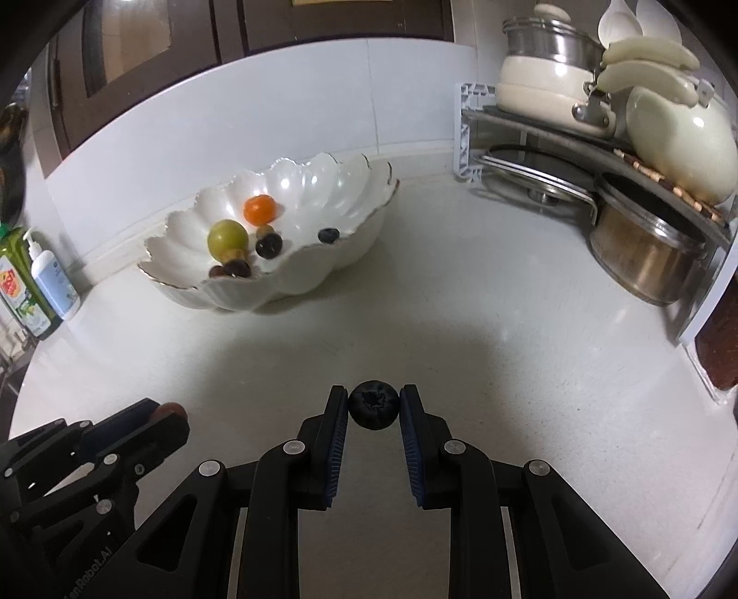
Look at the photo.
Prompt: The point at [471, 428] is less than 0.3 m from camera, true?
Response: Yes

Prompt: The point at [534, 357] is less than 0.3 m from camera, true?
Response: Yes

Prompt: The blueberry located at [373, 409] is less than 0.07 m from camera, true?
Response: No

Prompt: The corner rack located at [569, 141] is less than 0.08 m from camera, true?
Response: No

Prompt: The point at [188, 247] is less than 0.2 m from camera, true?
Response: No

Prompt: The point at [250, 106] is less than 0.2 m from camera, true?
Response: No

